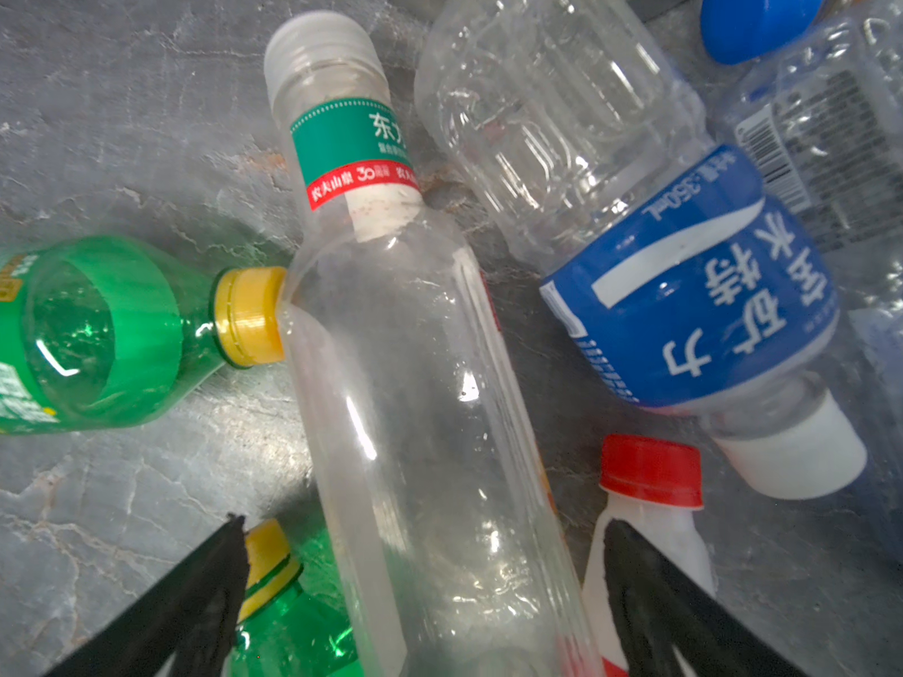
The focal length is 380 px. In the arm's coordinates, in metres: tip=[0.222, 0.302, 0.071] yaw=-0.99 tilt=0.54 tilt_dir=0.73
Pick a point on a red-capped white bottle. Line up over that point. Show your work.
Red-capped white bottle: at (649, 478)
Spot straight below the gripper: (420, 542)
Offset right in the image ≈ 0.070 m
Offset up in the image ≈ 0.007 m
Image right, in the arm's axes = (cos(yaw), sin(yaw)) = (cos(-0.99), sin(-0.99)) = (0.549, -0.836)
Image up, in the arm's axes = (-sin(yaw), cos(yaw)) = (0.836, 0.549)
Move = offset right × image right + offset up × image up = 0.070 × (0.549, -0.836) + 0.007 × (0.836, 0.549) = (0.044, -0.055) m
New position = tip + move = (0.222, 0.302) + (0.044, -0.055) = (0.266, 0.247) m
Length of the move = √(0.044² + (-0.055)²) = 0.070 m
Already lined up (within 0.02 m)? 0.070 ≥ 0.02, so no
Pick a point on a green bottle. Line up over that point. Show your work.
Green bottle: at (74, 334)
Spot straight below the gripper: (420, 542)
Offset right in the image ≈ -0.098 m
Offset up in the image ≈ 0.049 m
Image right, in the arm's axes = (cos(yaw), sin(yaw)) = (cos(-0.99), sin(-0.99)) = (0.549, -0.836)
Image up, in the arm's axes = (-sin(yaw), cos(yaw)) = (0.836, 0.549)
Move = offset right × image right + offset up × image up = -0.098 × (0.549, -0.836) + 0.049 × (0.836, 0.549) = (-0.013, 0.109) m
New position = tip + move = (0.222, 0.302) + (-0.013, 0.109) = (0.209, 0.411) m
Length of the move = √((-0.013)² + 0.109²) = 0.110 m
Already lined up (within 0.02 m)? 0.110 ≥ 0.02, so no
